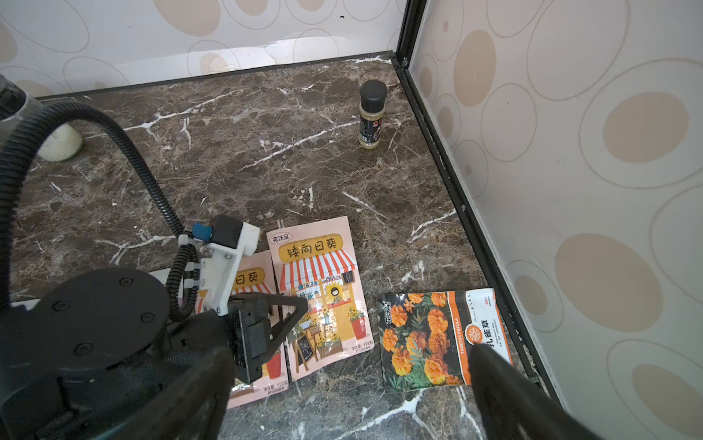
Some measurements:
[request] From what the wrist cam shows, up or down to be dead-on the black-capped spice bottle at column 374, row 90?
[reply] up
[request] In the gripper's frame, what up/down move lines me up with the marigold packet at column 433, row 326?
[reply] 0.190 m down
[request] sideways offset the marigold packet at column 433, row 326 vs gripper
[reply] 0.114 m right
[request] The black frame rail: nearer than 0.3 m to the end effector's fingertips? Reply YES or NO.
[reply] NO
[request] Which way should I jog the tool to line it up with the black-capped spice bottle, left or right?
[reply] right
